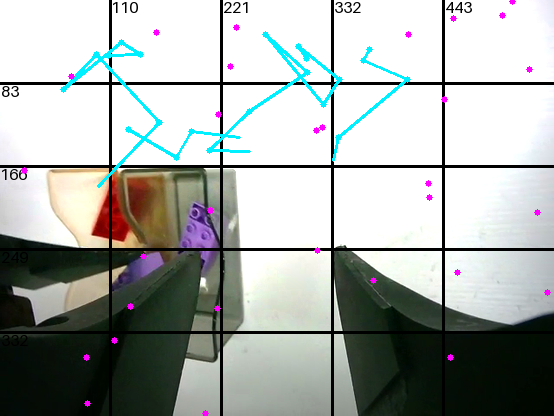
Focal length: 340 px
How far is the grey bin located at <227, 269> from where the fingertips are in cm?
19.3 cm
